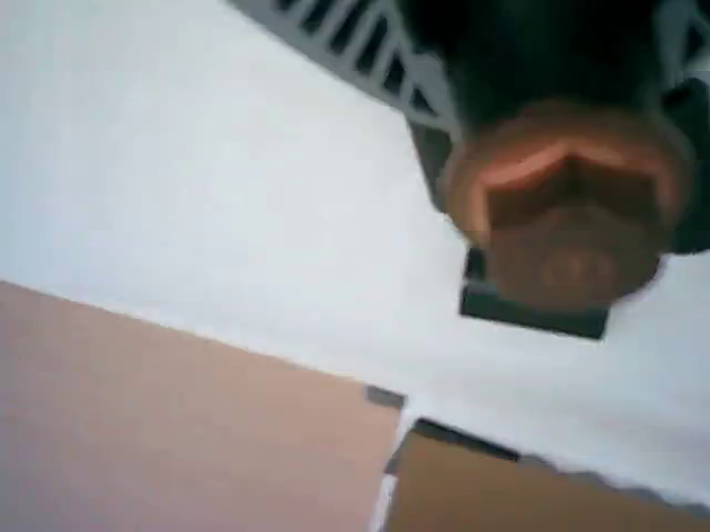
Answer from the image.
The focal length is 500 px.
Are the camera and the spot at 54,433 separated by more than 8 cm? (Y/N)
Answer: Y
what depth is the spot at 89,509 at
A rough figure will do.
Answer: 19 cm
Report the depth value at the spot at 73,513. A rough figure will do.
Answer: 19 cm
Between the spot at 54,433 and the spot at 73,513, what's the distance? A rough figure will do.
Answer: 3 cm
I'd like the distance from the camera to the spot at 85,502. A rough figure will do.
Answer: 19 cm
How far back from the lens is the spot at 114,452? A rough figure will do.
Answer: 20 cm
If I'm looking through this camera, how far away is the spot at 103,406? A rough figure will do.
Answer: 21 cm
